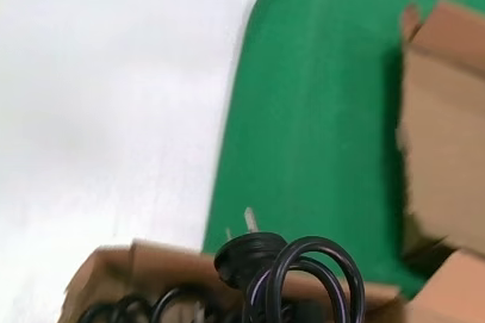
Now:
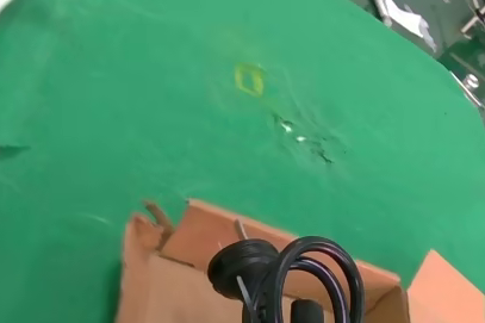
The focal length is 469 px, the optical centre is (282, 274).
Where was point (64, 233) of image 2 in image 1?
[353, 32]
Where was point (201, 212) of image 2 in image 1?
[443, 7]
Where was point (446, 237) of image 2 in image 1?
out of view
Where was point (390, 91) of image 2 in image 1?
out of view
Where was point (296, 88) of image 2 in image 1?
out of view
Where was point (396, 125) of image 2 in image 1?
out of view
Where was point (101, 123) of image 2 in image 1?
out of view
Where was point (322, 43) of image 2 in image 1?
out of view
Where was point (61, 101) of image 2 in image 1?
out of view
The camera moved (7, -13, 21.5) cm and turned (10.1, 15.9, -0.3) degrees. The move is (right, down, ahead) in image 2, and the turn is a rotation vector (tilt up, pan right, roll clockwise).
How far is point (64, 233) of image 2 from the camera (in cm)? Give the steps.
In image 1: (353, 32)
Lens distortion: small
Without the rotation = (353, 32) rotated by (-10.1, -15.9, 0.3) degrees = (222, 130)
Shift in x = 222 - 64 = 158 px
Pixels from centre = 222 - 282 = -60 px
Depth = (focal length · move right - pixels from centre · move ahead) / shift = (469 · 7 - (-60) · 21.5) / 158 = (3283 - (-1290)) / 158 = 4573 / 158 = 28.9 cm
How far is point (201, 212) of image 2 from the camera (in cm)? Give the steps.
In image 1: (443, 7)
Lens distortion: small
Without the rotation = (443, 7) rotated by (-10.1, -15.9, 0.3) degrees = (301, 118)
Shift in x = 301 - 201 = 100 px
Pixels from centre = 301 - 282 = 19 px
Depth = (focal length · move right - pixels from centre · move ahead) / shift = (469 · 7 - 19 · 21.5) / 100 = (3283 - 408.5) / 100 = 2874.5 / 100 = 28.7 cm
